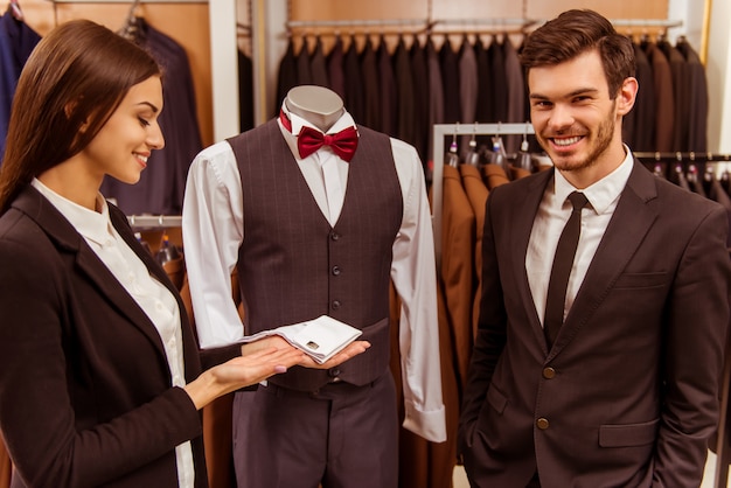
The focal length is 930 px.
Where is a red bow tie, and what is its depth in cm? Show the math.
Location: (321, 139)
Edge pixels: (282, 124), (356, 147)
Apparent span = √((356 − 282)² + (147 − 124)²) = 77 px
True span ≈ 15.0 cm
Depth = focal length × true span / apparent span = 930 × 15.0 / 77 = 181.2 cm
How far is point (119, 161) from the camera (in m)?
1.465
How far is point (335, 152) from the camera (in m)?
1.785
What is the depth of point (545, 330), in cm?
165.3
